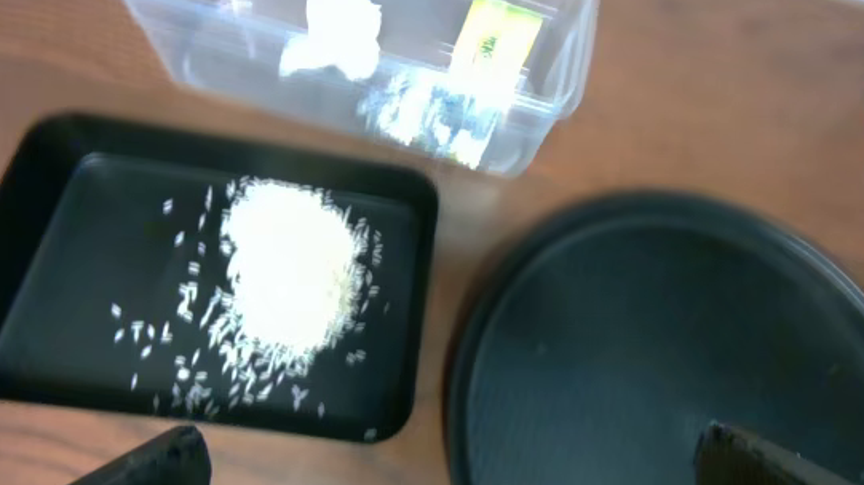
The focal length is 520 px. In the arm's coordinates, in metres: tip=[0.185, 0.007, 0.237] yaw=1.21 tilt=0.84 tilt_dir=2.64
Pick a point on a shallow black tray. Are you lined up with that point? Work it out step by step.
Shallow black tray: at (72, 252)
Where the gripper would land if lowered vertically: (387, 465)
Error right in the picture ≈ -0.217 m
Error up in the picture ≈ 0.130 m
Picture right, in the arm's axes = (cos(yaw), sin(yaw)) = (cos(1.21), sin(1.21)) = (0.353, 0.936)
Picture up, in the arm's axes = (-sin(yaw), cos(yaw)) = (-0.936, 0.353)
Move = error right × picture right + error up × picture up = -0.217 × (0.353, 0.936) + 0.130 × (-0.936, 0.353) = (-0.198, -0.157) m
Goal = tip + move = (0.185, 0.007) + (-0.198, -0.157) = (-0.013, -0.150) m
Length of the move = √((-0.198)² + (-0.157)²) = 0.253 m
Lined up (within 0.02 m)? 0.253 ≥ 0.02, so no
